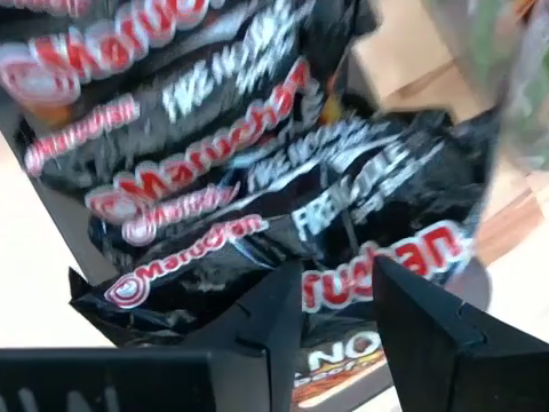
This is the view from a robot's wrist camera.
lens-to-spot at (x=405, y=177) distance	4.1 inches
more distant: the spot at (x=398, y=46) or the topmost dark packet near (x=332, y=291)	The spot at (x=398, y=46)
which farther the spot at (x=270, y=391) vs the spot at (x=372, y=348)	The spot at (x=372, y=348)
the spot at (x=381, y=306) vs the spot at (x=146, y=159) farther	The spot at (x=146, y=159)
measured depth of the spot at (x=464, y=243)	4.0 inches
